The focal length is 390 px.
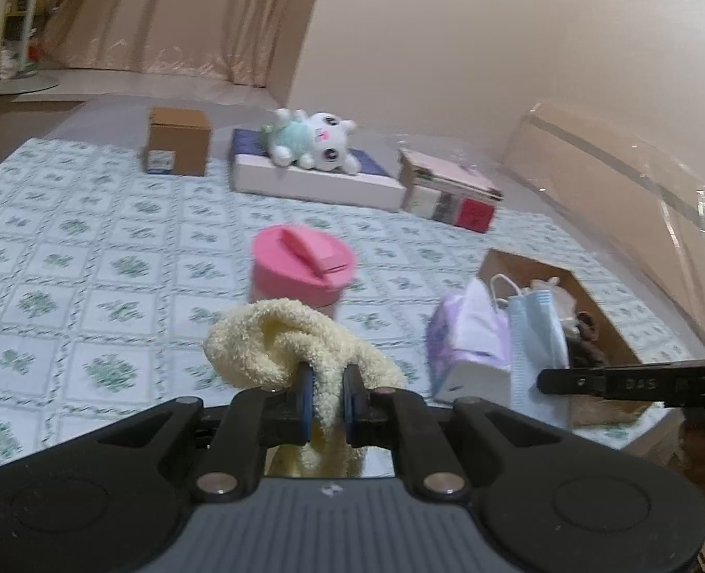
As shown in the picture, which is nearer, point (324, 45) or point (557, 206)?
point (324, 45)

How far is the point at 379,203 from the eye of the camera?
0.806 meters

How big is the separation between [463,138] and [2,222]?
1.901 metres

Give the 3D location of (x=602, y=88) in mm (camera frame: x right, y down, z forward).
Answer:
(1222, -937, 1400)

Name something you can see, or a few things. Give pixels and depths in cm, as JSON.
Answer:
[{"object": "yellow towel", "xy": [284, 349], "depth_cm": 15.2}, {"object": "tablecloth", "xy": [55, 271], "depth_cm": 36.6}]

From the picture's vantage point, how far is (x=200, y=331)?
0.385 metres

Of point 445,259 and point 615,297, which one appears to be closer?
point 445,259

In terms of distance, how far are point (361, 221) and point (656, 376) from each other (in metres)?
0.624

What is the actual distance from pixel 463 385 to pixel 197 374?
0.881 ft

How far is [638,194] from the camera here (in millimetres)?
1256

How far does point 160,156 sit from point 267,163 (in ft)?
0.690

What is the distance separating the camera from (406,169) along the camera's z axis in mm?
897

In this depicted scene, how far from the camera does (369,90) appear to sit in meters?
1.518

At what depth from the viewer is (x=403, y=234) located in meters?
0.746

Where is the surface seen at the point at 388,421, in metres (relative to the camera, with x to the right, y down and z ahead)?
(0.009, 0.035, 0.095)

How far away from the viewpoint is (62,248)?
40.3 centimetres

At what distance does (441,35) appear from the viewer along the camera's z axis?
4.749ft

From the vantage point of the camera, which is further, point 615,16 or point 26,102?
point 615,16
